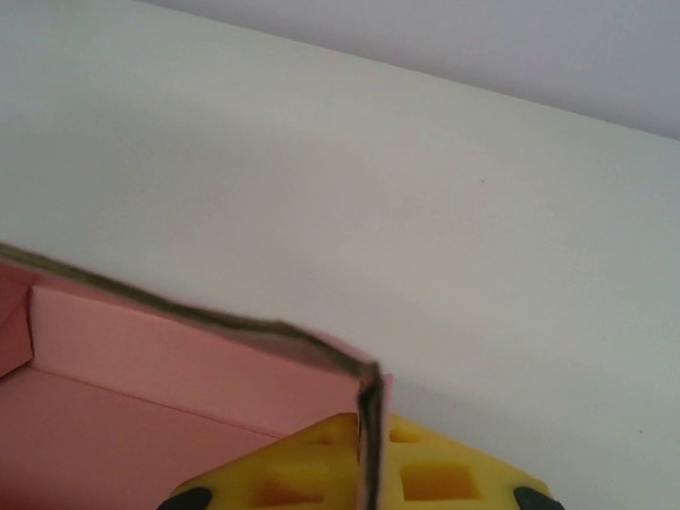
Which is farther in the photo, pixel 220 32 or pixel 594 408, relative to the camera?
pixel 220 32

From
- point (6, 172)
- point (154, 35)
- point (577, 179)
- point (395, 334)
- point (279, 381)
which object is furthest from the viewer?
point (154, 35)

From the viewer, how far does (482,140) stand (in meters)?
0.370

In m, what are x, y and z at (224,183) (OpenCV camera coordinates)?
(-0.074, -0.046, 0.298)

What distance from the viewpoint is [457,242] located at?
27.2 centimetres

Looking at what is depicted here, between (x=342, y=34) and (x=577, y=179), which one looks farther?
(x=342, y=34)

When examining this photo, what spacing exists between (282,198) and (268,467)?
0.233 m

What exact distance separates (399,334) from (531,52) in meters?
0.363

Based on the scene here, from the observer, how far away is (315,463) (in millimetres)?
71

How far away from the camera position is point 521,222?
290 millimetres

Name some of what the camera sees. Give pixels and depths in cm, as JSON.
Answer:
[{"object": "bench", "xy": [448, 214], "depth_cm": 29.1}, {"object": "paper box", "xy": [153, 366], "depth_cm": 17.2}]

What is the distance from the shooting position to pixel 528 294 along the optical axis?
244mm

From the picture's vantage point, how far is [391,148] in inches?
13.68

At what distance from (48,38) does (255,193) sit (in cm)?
33.1

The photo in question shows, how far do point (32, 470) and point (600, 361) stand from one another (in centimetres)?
23.7

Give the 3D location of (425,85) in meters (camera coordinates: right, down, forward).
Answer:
(0.083, -0.165, 0.444)

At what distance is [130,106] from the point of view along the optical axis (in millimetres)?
366

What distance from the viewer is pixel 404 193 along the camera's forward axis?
30.6cm
